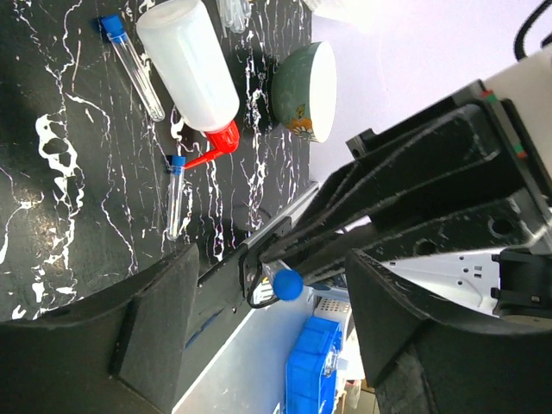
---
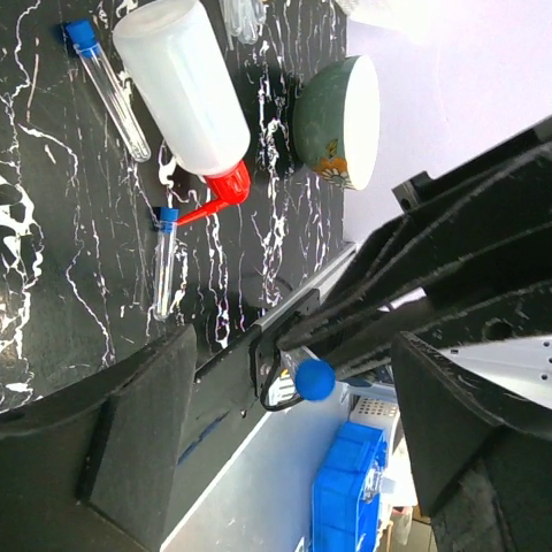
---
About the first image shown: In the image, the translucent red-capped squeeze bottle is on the left.
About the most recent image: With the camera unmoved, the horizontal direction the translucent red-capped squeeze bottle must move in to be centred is right.
